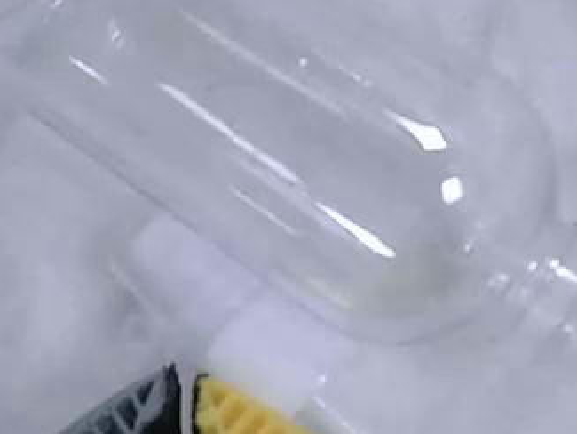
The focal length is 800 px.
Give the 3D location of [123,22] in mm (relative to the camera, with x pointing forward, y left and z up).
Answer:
(154, 31, 37)

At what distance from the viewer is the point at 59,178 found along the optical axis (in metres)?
0.152

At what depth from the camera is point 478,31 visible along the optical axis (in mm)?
139

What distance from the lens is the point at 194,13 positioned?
0.151 meters

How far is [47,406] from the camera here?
146 mm

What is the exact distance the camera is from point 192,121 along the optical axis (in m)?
0.148

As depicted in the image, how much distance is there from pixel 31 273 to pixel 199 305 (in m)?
0.035

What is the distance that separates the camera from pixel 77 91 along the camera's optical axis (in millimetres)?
154

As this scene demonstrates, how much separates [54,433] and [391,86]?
0.087 metres

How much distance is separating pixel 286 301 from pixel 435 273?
26 millimetres

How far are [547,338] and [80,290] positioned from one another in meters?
0.082

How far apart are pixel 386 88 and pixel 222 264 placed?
0.042 m

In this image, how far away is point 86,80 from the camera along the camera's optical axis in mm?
154

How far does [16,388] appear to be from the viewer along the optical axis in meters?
0.148

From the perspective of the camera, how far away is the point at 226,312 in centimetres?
14.1

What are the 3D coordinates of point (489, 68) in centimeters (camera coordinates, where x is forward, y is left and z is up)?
(13.8, -3.3, 2.4)

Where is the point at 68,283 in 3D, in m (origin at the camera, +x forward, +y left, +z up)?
(0.149, 0.041, -0.013)

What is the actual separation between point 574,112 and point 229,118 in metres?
0.058
